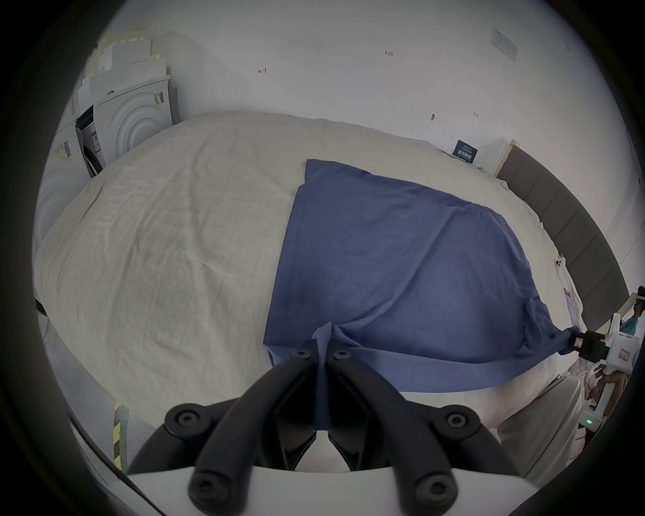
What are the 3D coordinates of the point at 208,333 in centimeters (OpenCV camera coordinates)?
(-11.7, 7.7, 16.3)

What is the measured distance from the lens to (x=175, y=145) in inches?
17.32

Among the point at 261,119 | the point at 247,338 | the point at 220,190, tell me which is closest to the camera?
the point at 247,338

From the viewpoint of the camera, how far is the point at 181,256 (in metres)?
0.21

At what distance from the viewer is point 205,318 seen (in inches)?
6.75

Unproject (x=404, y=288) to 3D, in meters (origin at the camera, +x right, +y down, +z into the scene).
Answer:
(0.105, 0.038, 0.231)

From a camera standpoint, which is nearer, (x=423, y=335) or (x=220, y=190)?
(x=423, y=335)

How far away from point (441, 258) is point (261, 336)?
0.29 m

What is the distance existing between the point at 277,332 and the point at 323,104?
1.10 m

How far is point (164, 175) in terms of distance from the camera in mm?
319

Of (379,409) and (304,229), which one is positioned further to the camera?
(304,229)

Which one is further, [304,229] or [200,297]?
[304,229]

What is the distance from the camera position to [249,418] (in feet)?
0.14

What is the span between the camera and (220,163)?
0.36 meters

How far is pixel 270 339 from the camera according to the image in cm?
17.2

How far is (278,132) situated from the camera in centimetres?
53.7

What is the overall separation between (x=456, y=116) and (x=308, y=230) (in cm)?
121.5

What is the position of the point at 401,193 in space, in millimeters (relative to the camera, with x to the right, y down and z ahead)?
(165, -137, 364)

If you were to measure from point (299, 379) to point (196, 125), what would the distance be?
1.03 metres

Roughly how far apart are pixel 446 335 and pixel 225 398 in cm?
26.0

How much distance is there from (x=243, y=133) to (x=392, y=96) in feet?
2.65

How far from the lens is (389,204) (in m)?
0.34

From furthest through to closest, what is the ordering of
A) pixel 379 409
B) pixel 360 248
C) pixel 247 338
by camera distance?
pixel 360 248
pixel 247 338
pixel 379 409
